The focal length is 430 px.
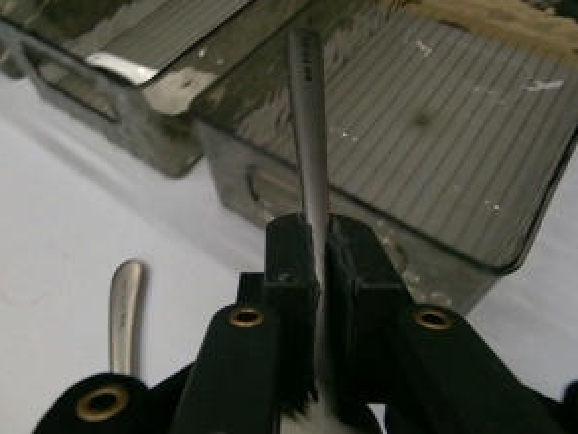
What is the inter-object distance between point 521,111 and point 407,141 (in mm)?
83

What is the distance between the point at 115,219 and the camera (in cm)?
25.5

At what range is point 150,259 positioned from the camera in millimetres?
240

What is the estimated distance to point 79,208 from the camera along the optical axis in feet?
0.85

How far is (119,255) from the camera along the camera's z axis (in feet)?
0.79

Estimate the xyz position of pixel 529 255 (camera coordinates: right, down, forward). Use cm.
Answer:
(12.9, 2.1, 23.5)

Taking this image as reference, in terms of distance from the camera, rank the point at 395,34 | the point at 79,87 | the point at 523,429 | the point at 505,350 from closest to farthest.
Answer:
the point at 523,429
the point at 505,350
the point at 79,87
the point at 395,34

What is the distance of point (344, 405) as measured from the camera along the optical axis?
0.08 meters

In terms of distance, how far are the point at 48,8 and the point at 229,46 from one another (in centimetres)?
17.3

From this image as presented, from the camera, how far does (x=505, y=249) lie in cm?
23.3

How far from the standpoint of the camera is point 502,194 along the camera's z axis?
0.26m

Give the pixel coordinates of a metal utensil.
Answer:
(304, 129)

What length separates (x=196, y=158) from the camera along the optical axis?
27.2 cm

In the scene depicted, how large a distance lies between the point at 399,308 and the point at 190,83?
193 millimetres

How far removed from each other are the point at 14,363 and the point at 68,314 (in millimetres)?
34

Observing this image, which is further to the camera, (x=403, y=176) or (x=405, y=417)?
(x=403, y=176)

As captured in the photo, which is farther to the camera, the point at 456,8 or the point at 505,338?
the point at 456,8

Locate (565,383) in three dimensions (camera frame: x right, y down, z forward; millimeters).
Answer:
(126, 76, 200)
